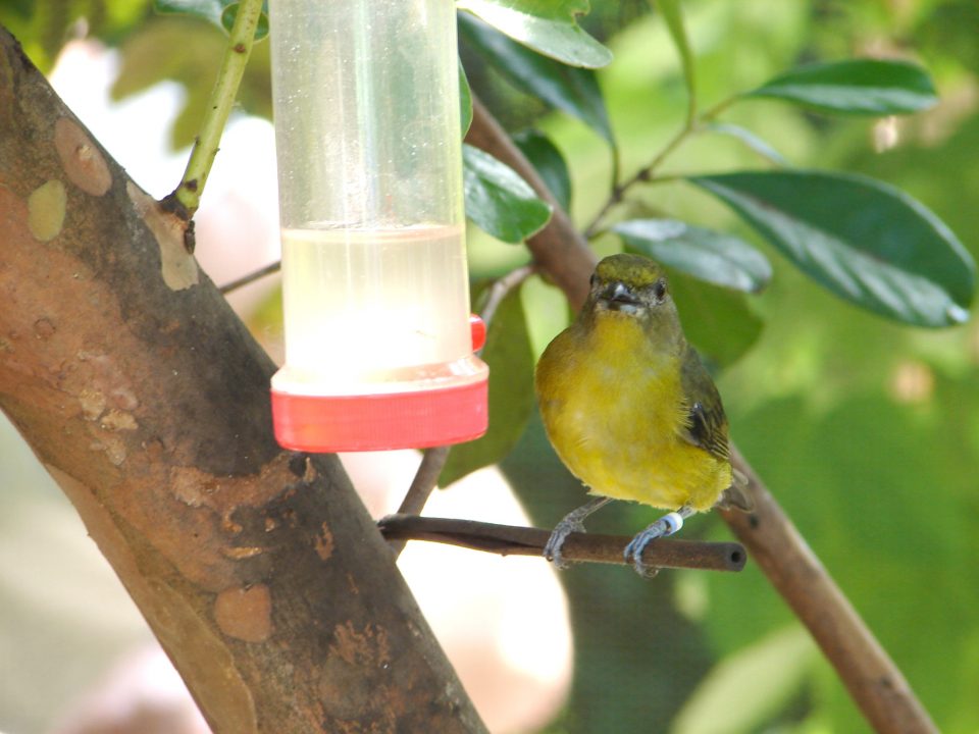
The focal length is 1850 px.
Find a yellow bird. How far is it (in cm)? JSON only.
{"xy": [633, 407], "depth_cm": 64.4}
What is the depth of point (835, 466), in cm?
88.2
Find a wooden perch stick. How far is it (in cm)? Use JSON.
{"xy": [570, 548], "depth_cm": 53.9}
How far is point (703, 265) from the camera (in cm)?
65.4
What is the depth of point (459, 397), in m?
0.47
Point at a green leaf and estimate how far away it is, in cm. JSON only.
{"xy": [502, 391], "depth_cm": 67.0}
